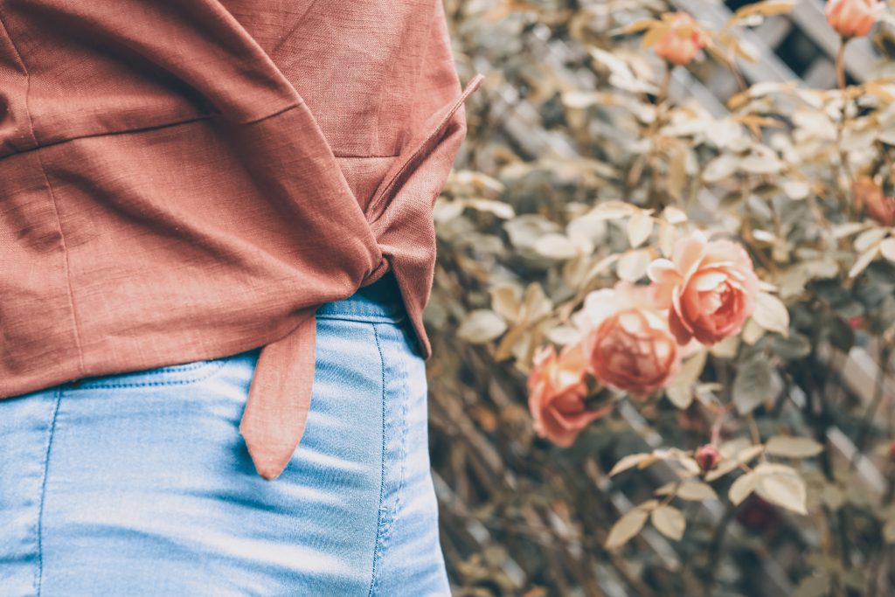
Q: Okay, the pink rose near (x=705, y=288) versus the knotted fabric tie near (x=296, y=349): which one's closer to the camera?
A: The knotted fabric tie is closer to the camera.
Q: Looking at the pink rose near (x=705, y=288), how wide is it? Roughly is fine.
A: Best guess: 0.08 metres.
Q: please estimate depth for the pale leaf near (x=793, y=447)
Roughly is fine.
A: 1.18 metres or so.
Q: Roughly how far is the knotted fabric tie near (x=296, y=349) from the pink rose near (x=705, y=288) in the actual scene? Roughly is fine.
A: It comes to 0.37 metres.
